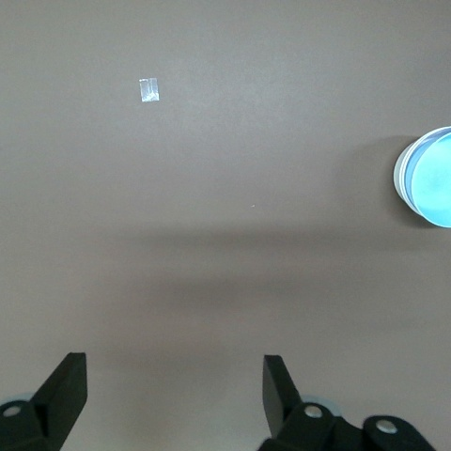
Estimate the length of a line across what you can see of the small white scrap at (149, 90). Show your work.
Actual span ≈ 3.1 cm
Edge pixels: (148, 78), (150, 101)
Span in the image = √((150 − 148)² + (101 − 78)²) = 23 px
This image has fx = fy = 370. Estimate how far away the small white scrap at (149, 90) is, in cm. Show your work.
Distance from the camera = focal length × actual span / span in the image = 370 × 3.1 / 23 = 49.9 cm
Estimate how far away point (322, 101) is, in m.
0.490
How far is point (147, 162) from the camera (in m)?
0.524
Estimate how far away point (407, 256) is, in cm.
52.8
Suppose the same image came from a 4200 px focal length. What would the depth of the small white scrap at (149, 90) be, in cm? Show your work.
Distance from the camera = focal length × actual span / span in the image = 4200 × 3.1 / 23 = 566.1 cm
